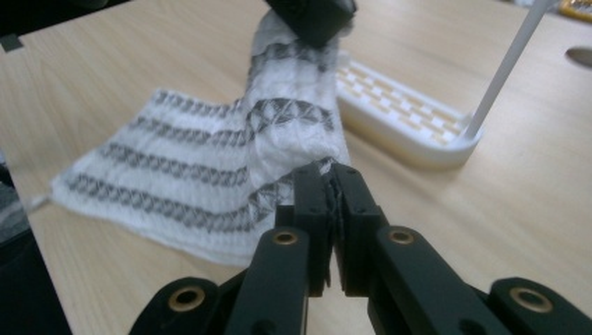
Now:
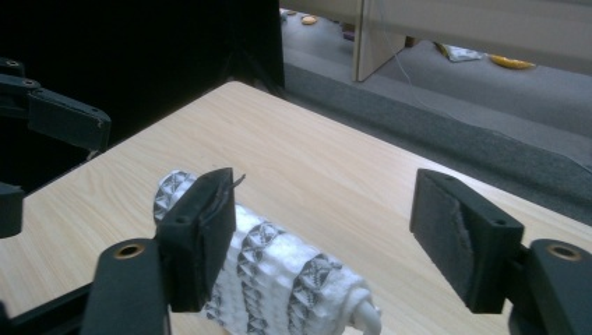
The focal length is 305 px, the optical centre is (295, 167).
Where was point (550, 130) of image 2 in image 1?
out of view
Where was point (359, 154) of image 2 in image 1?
[447, 0]
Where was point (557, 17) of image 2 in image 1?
out of view
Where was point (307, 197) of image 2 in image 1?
[393, 25]
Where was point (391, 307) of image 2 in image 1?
[495, 103]
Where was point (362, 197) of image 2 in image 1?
[454, 28]
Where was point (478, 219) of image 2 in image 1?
on the gripper
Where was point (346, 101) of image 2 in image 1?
hidden
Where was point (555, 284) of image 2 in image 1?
on the gripper
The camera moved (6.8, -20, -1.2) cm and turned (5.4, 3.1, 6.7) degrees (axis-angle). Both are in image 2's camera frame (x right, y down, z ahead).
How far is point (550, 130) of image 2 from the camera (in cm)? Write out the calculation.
In image 1: out of view, so can't triangulate
Depth ≈ 137.1 cm
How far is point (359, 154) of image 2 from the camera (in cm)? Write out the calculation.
In image 1: (447, 0)
Lens distortion: small
Without the rotation = (447, 0) rotated by (-5.4, -3.1, -6.7) degrees = (403, 25)
Shift in y = 25 - 154 = -129 px
Pixels from centre = 25 - 167 = -142 px
Depth = (focal length × move down - pixels from centre × move ahead) / shift = (305 × (-20) - (-142) × (-1.2)) / (-129) = (-6100 - 170.4) / (-129) = -6270.4 / (-129) = 48.6 cm
